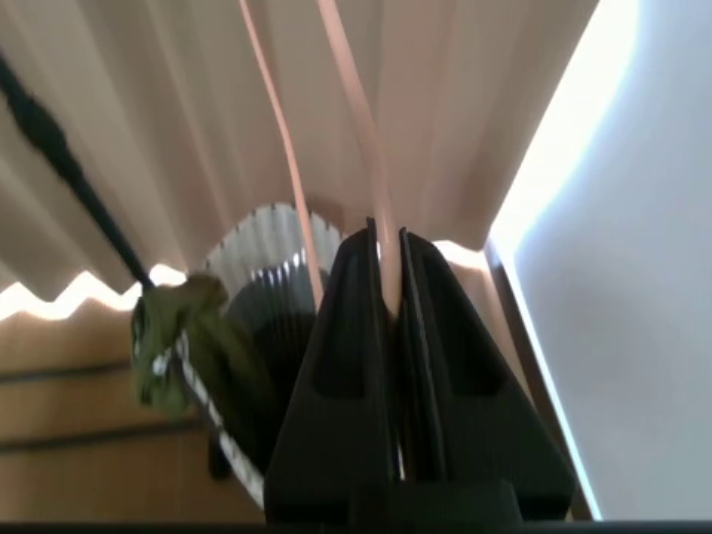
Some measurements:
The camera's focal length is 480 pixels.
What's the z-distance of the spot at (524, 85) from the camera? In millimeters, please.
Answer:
821 mm.
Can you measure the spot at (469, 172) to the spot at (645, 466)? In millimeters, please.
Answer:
639 mm.
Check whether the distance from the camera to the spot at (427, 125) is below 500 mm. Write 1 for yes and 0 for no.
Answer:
0
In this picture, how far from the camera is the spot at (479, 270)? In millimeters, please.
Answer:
1208 mm.
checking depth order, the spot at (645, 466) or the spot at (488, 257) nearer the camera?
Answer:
The spot at (645, 466).
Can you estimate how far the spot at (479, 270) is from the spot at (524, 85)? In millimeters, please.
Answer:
501 mm.
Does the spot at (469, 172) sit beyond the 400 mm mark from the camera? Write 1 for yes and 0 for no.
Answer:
1
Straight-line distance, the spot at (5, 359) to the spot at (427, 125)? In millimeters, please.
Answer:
1017 mm.
